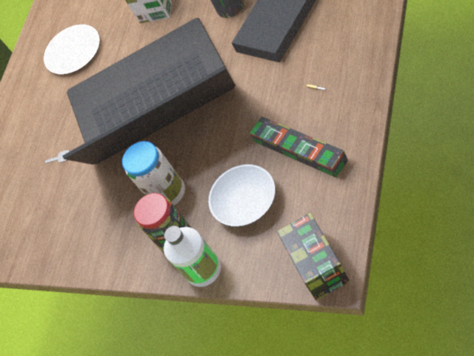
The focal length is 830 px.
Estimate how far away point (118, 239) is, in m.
1.64
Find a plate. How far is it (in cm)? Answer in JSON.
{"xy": [71, 49], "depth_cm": 195.9}
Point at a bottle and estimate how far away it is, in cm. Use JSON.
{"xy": [191, 256], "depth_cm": 143.5}
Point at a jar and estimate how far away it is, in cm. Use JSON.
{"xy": [158, 217], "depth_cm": 147.5}
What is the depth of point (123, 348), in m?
2.33
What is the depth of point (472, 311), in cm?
206.0
